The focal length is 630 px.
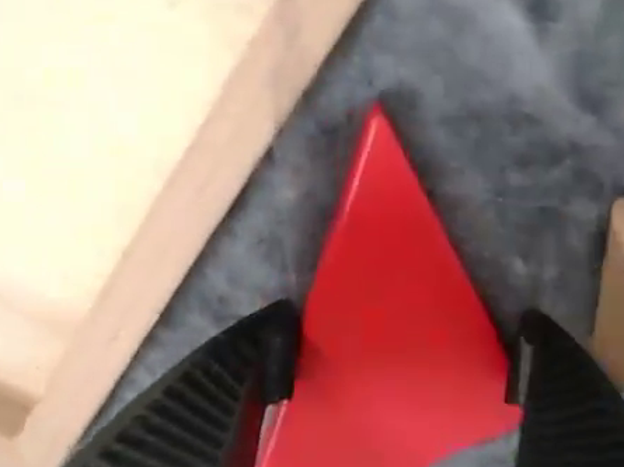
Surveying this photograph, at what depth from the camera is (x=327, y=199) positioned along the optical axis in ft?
0.37

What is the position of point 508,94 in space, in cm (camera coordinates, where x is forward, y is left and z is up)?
(10.1, -3.2, 2.3)

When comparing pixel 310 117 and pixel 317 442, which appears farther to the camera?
pixel 317 442

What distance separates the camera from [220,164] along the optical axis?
99 millimetres

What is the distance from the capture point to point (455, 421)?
12.3 cm

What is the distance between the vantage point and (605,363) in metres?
0.12

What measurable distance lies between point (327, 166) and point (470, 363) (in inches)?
1.80

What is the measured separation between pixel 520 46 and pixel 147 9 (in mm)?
58

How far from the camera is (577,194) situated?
107 mm

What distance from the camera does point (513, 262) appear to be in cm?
11.3

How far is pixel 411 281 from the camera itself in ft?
0.36

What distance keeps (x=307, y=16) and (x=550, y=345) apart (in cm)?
6.8

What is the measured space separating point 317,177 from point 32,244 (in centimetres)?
5.3

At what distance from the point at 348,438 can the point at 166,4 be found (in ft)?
0.28

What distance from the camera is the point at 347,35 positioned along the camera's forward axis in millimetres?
100

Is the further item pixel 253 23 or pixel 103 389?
pixel 103 389

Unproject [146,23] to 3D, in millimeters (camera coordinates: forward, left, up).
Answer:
(99, 25, 32)

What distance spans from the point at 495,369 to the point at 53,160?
87mm

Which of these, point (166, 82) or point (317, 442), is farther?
point (317, 442)

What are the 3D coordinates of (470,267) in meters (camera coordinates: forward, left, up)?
(0.114, -0.029, -0.006)

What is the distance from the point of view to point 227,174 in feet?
0.33
